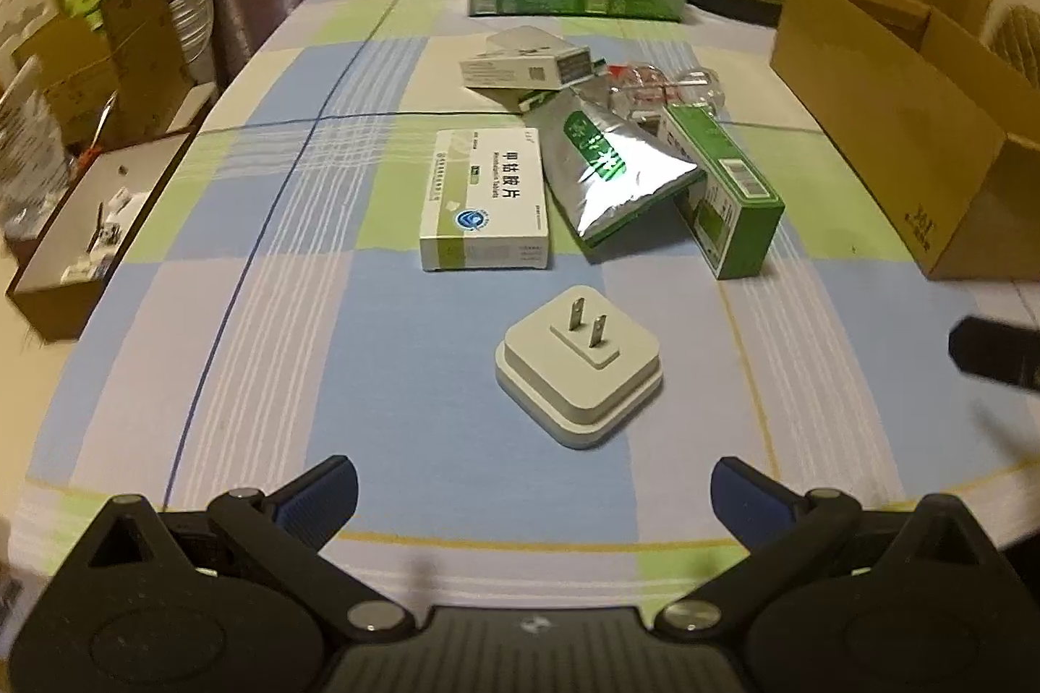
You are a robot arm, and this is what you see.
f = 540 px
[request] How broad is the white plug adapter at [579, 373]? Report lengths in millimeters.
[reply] My estimate is 66mm.
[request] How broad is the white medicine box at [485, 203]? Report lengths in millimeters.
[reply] My estimate is 72mm.
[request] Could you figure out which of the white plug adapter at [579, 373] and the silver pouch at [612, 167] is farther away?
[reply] That's the silver pouch.
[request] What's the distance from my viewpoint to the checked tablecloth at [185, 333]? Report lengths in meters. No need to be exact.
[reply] Roughly 0.27m from the viewpoint.
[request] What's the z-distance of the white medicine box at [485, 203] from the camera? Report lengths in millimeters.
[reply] About 306mm.
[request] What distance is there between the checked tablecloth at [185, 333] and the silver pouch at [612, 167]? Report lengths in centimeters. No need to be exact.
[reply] Roughly 28cm in a straight line.
